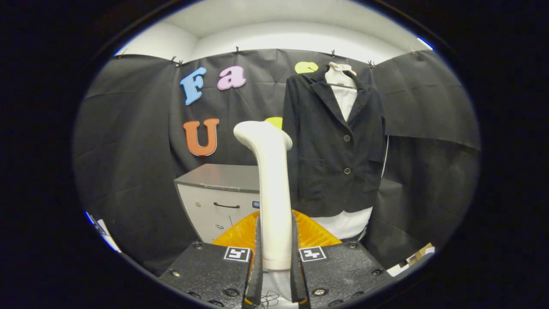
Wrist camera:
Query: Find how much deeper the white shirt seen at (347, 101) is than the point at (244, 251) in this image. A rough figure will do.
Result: roughly 372 mm
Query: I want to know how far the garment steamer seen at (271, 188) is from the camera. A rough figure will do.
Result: roughly 124 mm
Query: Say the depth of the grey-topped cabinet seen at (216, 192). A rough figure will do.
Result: roughly 476 mm
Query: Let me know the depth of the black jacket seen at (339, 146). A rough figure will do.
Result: roughly 434 mm
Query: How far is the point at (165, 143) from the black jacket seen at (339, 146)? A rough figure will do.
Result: roughly 1048 mm
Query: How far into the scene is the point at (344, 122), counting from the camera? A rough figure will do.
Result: roughly 418 mm
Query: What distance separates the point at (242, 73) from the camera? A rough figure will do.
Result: roughly 769 mm
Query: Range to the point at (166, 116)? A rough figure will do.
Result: roughly 694 mm
